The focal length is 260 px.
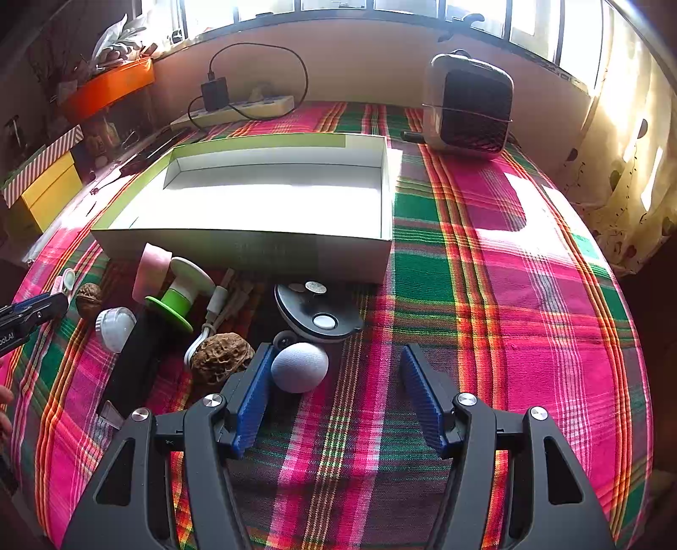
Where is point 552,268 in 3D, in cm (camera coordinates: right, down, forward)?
(18.0, -1.3, 16.2)

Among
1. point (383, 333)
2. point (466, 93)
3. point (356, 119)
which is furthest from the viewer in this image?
point (356, 119)

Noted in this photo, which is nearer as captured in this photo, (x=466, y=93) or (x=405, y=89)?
(x=466, y=93)

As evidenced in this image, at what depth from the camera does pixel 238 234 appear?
0.436 ft

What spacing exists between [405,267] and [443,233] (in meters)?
0.050

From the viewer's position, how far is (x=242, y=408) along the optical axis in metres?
0.073

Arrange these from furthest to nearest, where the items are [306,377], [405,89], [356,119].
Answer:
[405,89] → [356,119] → [306,377]

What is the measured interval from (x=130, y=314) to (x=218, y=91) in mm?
468

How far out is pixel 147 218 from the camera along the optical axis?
0.203 metres

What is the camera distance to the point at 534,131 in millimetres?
386

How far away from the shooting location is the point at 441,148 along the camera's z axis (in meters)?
0.269

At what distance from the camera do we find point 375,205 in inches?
7.81

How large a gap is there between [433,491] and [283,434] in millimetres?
73

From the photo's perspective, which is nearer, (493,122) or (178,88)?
(493,122)

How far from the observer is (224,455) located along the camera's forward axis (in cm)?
5.9

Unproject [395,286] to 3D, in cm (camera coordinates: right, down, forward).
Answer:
(3.4, 0.1, 15.0)

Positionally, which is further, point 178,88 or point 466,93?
point 178,88

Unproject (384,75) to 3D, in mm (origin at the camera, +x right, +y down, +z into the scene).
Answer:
(95, -415, 389)

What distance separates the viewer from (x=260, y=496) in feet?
0.269

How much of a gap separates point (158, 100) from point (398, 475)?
802 mm

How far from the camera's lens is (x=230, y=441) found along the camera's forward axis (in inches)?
2.40

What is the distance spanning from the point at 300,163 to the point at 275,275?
0.145 m

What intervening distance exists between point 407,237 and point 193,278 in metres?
0.141
